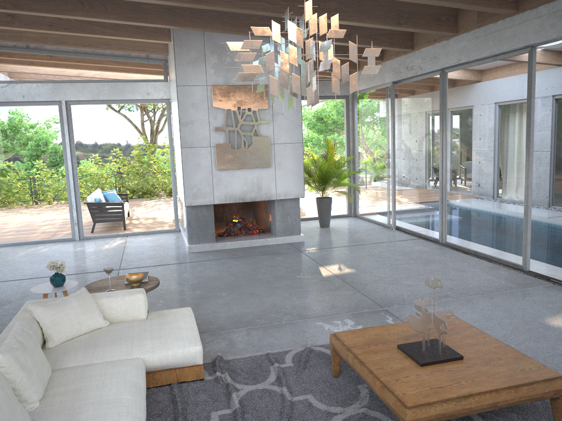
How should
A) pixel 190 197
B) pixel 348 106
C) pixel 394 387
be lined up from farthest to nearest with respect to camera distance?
pixel 348 106 > pixel 190 197 > pixel 394 387

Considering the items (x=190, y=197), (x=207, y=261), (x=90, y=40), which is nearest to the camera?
(x=207, y=261)

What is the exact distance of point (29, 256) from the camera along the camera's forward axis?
821 cm

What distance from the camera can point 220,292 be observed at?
579 centimetres

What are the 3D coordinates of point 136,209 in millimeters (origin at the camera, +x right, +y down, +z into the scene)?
(-2908, -28, 9788)

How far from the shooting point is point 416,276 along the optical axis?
6.10 meters

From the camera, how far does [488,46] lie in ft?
20.6

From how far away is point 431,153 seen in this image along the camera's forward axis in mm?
7972

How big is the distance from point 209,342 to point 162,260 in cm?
347

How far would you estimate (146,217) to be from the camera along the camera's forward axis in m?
9.86

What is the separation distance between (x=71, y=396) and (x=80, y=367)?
1.28 feet

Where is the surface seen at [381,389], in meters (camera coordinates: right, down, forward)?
(0.57, 1.02, 2.78)

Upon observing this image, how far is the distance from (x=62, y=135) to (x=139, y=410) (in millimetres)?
7711

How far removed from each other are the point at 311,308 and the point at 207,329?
1120mm

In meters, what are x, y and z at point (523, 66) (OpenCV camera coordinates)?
(2.95, -1.75, 5.90)

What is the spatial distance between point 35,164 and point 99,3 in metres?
3.87

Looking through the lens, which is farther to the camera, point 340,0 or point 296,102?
point 296,102

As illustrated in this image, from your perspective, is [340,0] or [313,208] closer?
[340,0]

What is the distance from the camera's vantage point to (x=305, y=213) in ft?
35.2

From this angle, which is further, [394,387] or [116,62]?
[116,62]

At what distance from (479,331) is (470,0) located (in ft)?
12.9

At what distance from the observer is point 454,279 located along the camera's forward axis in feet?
19.3

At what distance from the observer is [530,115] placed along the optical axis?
584 centimetres
